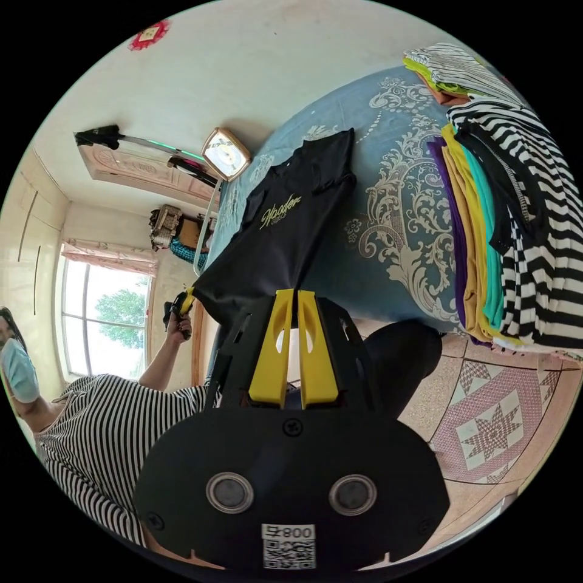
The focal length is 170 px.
At what distance from the camera does the point at (151, 235) appear? I need it in feet. Round it. Digits only.
Answer: 9
I need the actual distance from the point at (151, 235) to the point at (225, 187), not the on-screen one. I need it in feet. Round it. Digits only.
Answer: 8
distance from the point at (168, 245) to the point at (385, 238)? I need it in feet. Round it. Digits only.
Answer: 14
Estimate the extra distance from the camera to the point at (161, 325) compared with the point at (414, 188). I need it in feet. Round it. Digits only.
Answer: 11
Give an estimate of the distance between the point at (357, 267) and the point at (414, 188). I need it in feet. Round it. Digits only.
Answer: 1
